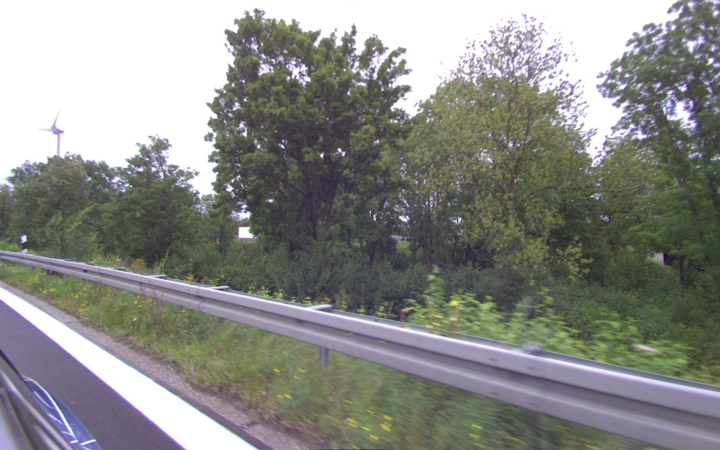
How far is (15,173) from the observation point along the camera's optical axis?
4276 cm

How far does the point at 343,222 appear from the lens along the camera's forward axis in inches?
495

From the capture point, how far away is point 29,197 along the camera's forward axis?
3088 centimetres

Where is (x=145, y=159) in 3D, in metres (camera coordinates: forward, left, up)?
(29.51, 16.49, 4.93)

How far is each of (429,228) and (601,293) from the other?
1591 cm

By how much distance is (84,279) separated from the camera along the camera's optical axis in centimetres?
828

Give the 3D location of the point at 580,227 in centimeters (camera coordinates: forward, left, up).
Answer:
(3303, -1996, -32)

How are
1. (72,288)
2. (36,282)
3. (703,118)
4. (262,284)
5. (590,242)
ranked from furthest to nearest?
(262,284)
(590,242)
(703,118)
(36,282)
(72,288)

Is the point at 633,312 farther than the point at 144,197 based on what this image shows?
No

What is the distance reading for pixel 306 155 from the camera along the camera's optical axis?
401 inches

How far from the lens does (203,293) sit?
157 feet

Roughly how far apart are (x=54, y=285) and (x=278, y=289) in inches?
1359

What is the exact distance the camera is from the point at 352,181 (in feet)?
39.1

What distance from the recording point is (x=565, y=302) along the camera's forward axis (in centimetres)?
1898

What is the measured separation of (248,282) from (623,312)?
32578 millimetres

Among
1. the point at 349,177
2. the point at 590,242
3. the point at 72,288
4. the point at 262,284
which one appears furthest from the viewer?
the point at 262,284

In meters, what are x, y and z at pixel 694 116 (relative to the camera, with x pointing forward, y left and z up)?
(18.01, -16.35, 5.00)

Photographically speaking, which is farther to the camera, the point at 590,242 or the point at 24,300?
the point at 590,242

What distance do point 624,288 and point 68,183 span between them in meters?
45.0

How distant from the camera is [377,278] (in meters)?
37.6

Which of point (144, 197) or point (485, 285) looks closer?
point (485, 285)

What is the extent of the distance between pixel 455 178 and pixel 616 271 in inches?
777

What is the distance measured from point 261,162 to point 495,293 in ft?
46.6
